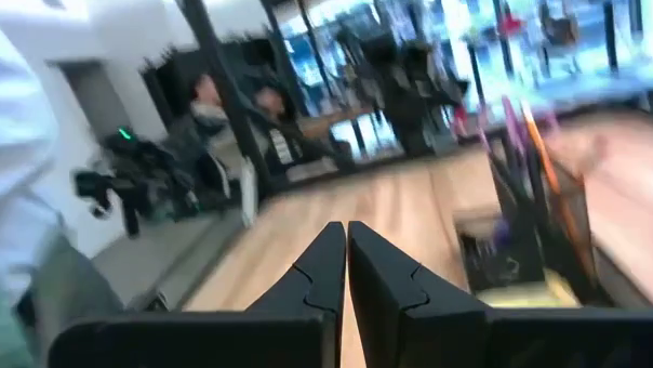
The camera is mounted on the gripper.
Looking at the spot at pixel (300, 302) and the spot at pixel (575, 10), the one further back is the spot at pixel (575, 10).
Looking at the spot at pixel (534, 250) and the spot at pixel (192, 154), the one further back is the spot at pixel (192, 154).
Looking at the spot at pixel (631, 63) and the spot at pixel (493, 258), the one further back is the spot at pixel (631, 63).
